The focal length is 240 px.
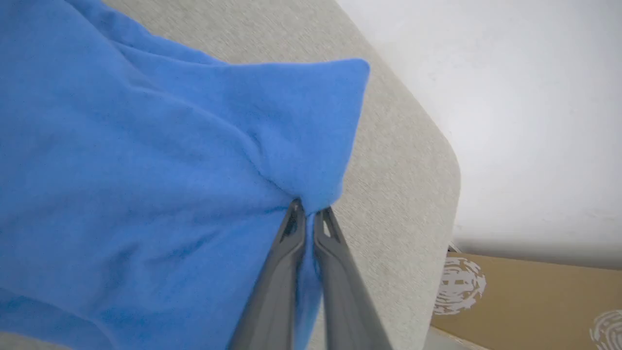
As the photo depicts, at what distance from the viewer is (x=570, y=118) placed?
0.347 meters

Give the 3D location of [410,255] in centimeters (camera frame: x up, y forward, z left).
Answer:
(-9.2, 26.7, -11.3)

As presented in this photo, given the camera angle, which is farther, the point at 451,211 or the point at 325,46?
the point at 451,211

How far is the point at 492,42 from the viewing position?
32.3 centimetres

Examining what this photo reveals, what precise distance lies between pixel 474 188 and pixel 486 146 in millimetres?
147

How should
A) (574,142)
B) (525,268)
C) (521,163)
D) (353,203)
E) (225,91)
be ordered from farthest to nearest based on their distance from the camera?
(525,268), (521,163), (574,142), (353,203), (225,91)

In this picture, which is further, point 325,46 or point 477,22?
point 477,22

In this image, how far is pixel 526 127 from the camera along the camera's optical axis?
39.5 cm

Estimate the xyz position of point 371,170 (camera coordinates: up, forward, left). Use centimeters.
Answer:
(0.3, 25.1, -6.5)

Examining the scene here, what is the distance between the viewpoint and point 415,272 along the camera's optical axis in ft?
0.875

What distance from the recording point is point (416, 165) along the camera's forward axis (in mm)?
302

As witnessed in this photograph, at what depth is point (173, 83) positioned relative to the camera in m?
0.138

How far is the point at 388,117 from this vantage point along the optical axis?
11.28 inches

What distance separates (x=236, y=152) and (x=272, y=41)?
0.460ft

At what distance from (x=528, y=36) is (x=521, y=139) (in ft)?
0.629

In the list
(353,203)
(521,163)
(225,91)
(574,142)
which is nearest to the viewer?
(225,91)

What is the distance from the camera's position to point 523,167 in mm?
457

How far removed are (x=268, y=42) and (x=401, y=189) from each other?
0.680 ft

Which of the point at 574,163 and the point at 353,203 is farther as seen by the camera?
the point at 574,163

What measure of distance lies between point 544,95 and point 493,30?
0.131 metres

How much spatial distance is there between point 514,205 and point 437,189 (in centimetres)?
39.1

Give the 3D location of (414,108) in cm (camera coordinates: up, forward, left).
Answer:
(9.0, 32.6, -14.4)

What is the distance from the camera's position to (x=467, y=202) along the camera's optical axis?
2.036ft
